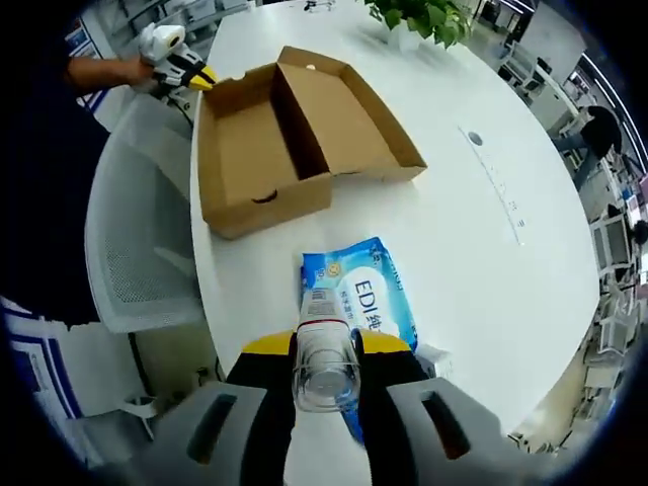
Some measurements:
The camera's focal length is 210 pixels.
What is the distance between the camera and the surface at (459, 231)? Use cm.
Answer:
~29.9 cm.
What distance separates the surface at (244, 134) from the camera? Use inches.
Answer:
~13.7 in.
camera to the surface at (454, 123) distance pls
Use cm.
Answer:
~36.7 cm.
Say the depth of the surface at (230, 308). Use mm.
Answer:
~271 mm.
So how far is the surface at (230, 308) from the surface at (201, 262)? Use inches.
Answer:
~3.3 in.
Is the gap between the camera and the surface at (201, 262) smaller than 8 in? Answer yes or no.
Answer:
No.
